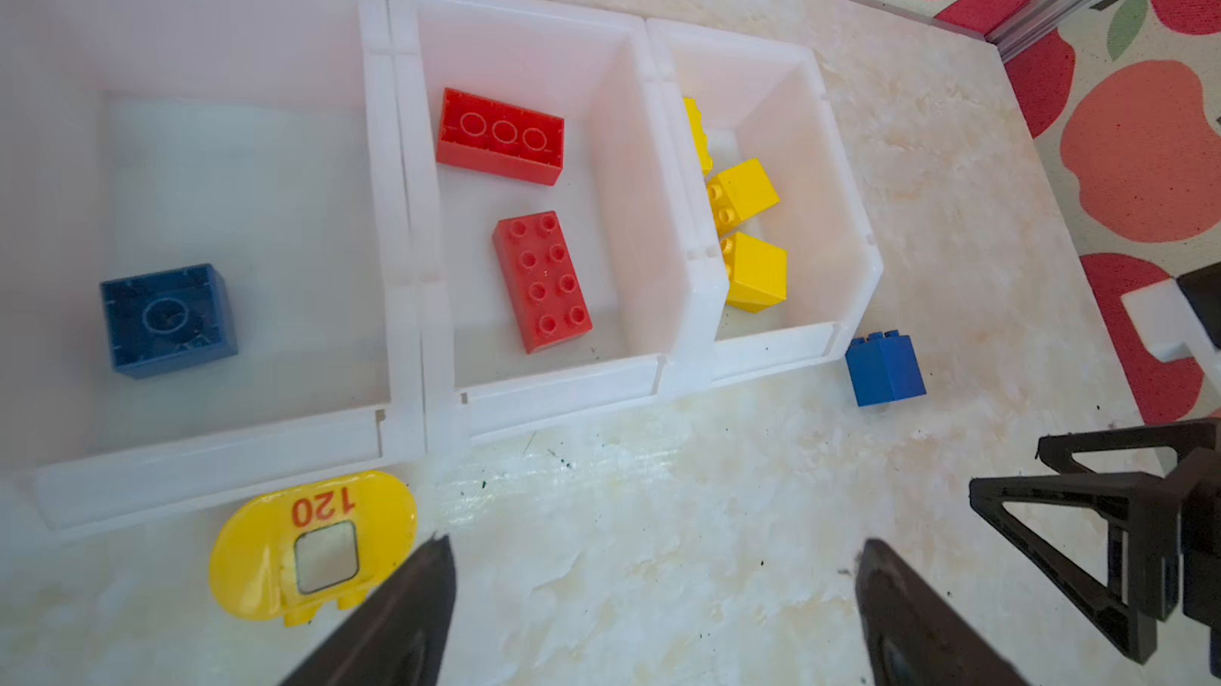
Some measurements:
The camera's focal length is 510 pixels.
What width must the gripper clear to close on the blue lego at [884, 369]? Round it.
I'd estimate 4 cm.
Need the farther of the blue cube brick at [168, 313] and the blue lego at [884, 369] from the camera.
The blue lego is the more distant one.
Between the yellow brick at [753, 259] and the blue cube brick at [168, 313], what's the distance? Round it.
Approximately 27 cm.
